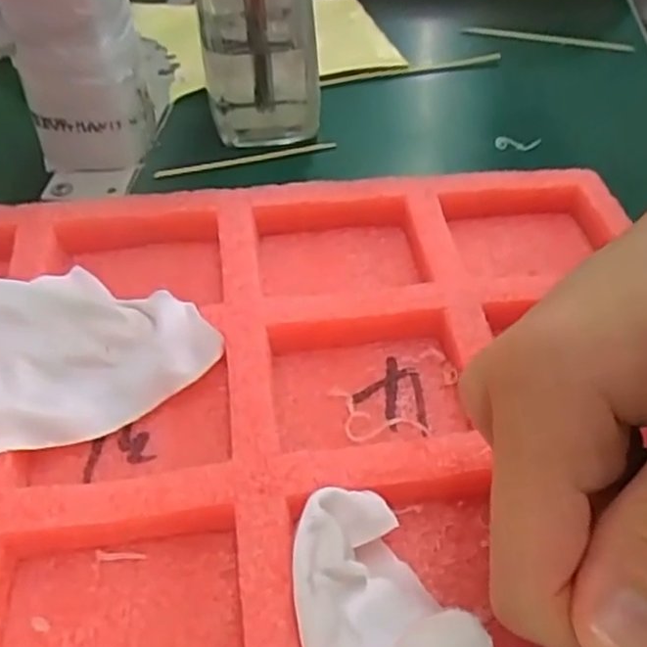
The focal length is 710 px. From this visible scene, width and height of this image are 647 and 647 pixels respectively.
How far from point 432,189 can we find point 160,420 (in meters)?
0.151

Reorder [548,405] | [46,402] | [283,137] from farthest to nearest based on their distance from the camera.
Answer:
[283,137]
[46,402]
[548,405]

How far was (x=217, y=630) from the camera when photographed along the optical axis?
0.193m

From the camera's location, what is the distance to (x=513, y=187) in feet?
1.030

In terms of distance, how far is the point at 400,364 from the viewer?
0.856ft

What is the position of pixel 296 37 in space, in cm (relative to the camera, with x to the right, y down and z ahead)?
(-1.4, -15.9, 41.0)

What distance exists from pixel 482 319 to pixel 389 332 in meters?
0.035

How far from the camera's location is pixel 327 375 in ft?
0.850

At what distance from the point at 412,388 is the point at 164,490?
93mm

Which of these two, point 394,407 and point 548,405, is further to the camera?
point 394,407

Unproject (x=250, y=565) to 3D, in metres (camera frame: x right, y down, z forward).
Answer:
(-0.020, 0.066, 0.192)

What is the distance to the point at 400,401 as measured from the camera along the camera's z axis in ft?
0.815

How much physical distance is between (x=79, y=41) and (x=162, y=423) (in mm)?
189

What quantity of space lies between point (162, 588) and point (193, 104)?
30.0 cm

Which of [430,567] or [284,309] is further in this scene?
[284,309]

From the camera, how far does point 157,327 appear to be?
254 mm

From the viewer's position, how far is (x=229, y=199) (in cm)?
30.4

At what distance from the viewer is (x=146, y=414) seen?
243 millimetres

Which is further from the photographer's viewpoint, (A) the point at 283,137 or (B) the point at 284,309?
(A) the point at 283,137

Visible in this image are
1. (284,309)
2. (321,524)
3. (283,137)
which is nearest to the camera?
(321,524)

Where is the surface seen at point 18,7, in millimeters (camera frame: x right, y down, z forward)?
(-130, -135, 323)

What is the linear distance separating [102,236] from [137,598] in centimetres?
15.8

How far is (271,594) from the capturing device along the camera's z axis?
0.187 metres
